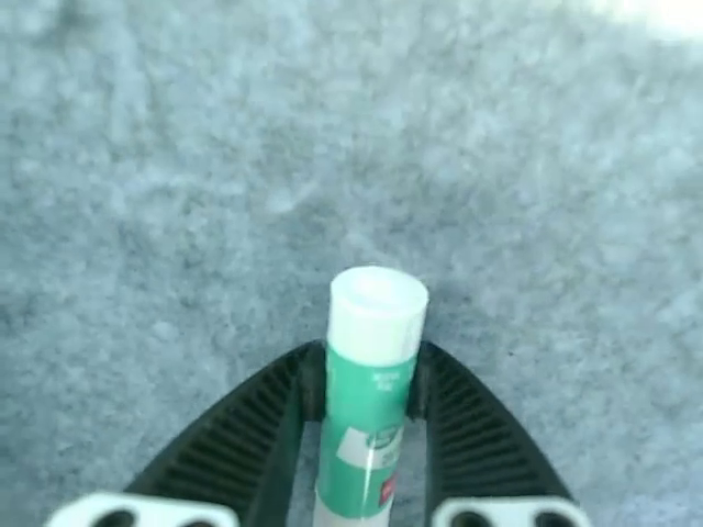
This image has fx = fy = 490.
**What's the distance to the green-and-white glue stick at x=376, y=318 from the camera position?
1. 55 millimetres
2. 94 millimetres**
2

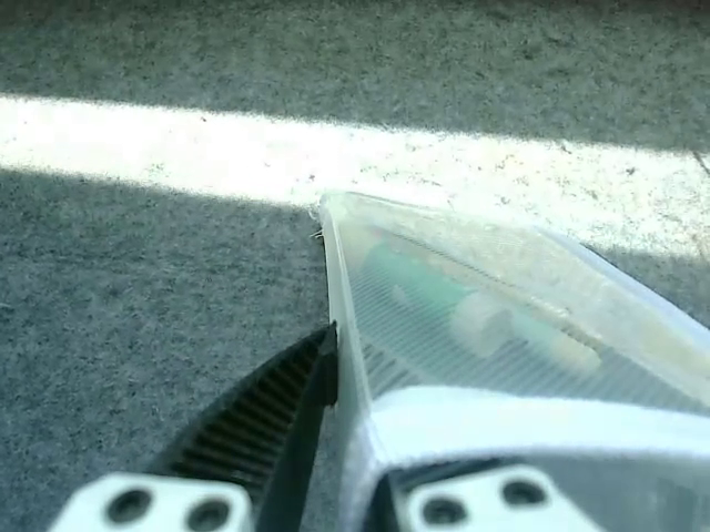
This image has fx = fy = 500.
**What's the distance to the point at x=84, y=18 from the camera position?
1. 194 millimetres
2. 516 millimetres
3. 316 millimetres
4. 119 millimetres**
3

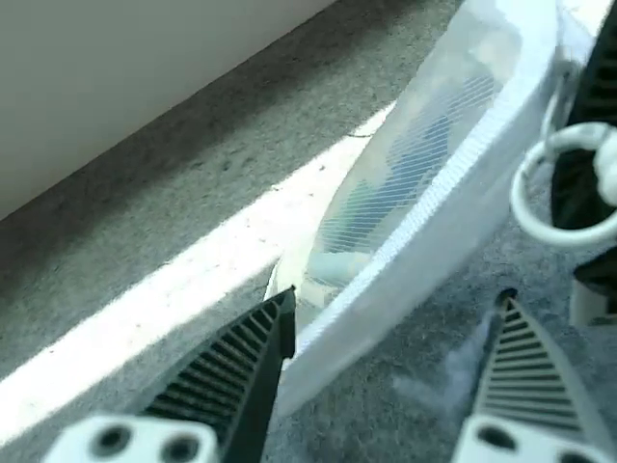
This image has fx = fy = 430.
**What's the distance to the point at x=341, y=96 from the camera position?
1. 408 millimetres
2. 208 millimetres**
1

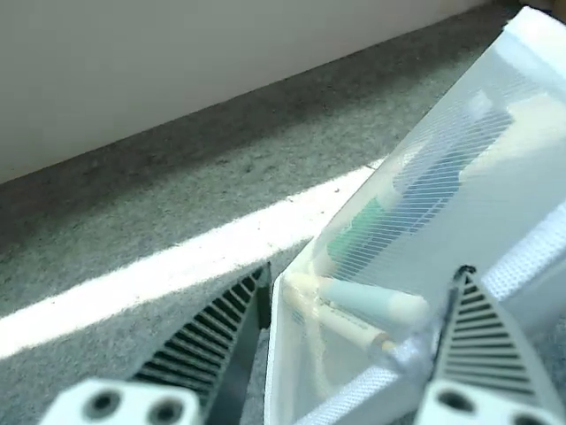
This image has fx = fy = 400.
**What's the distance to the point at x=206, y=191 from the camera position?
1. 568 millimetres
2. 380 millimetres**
2

